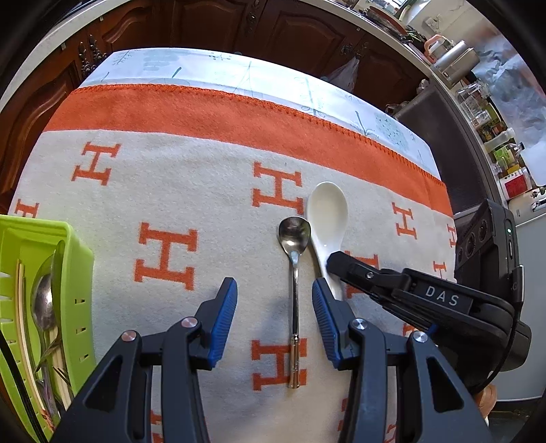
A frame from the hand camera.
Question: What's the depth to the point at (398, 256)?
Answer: approximately 212 mm

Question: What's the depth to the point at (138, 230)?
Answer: approximately 135 mm

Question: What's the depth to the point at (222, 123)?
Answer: approximately 183 mm

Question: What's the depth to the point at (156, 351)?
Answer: approximately 63 mm

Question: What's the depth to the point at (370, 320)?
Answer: approximately 176 mm

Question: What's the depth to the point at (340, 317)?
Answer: approximately 82 mm

